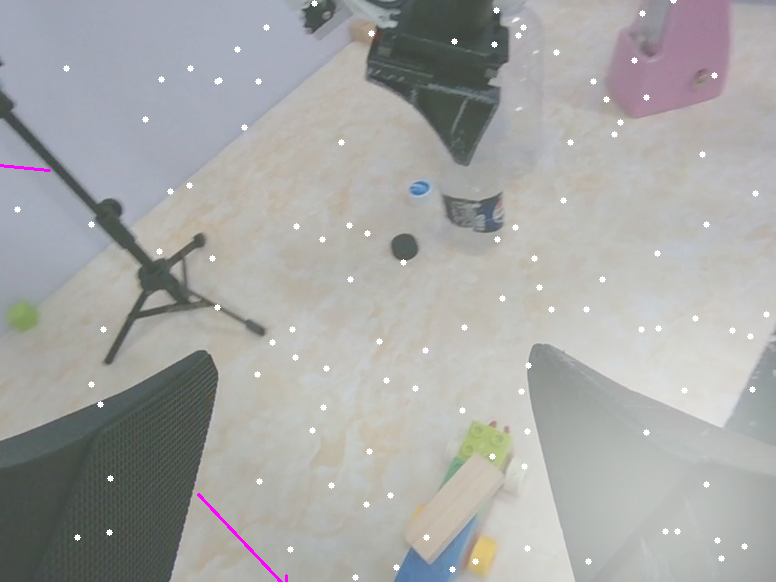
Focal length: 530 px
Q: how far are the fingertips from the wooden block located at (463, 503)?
9.2in
